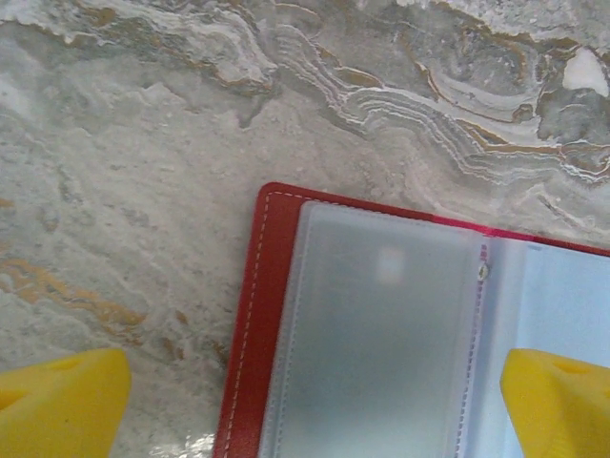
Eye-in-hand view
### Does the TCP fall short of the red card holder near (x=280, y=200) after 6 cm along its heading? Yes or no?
no

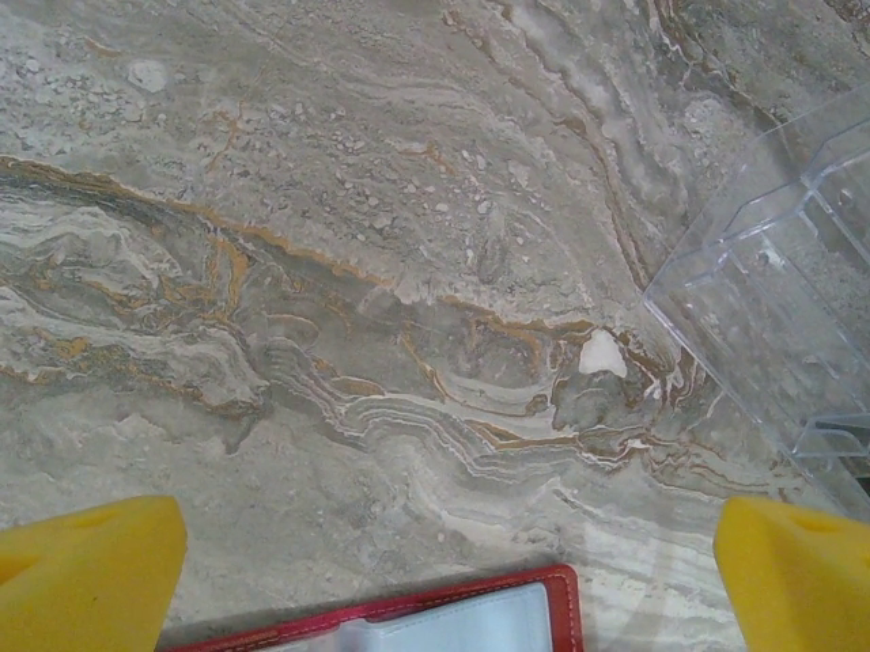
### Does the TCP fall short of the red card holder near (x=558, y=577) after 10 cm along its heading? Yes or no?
no

